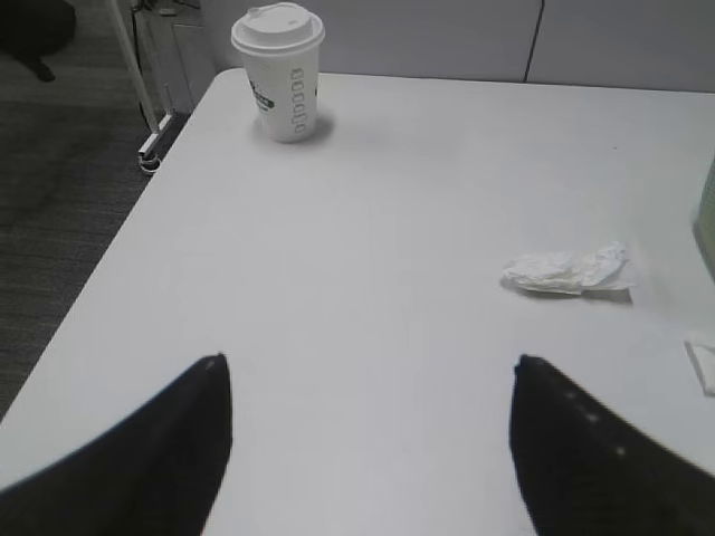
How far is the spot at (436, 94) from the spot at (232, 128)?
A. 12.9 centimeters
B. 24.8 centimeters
B.

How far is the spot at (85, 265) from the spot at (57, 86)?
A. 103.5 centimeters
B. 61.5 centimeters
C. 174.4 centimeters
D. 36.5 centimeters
A.

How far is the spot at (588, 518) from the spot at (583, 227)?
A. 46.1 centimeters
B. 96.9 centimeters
A.

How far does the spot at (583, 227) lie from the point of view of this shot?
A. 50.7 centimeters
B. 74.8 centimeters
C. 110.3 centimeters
A.

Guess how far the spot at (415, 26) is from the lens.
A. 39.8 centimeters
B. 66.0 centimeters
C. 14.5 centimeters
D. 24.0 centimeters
B.

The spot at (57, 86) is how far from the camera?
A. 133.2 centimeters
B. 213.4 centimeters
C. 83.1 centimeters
B.

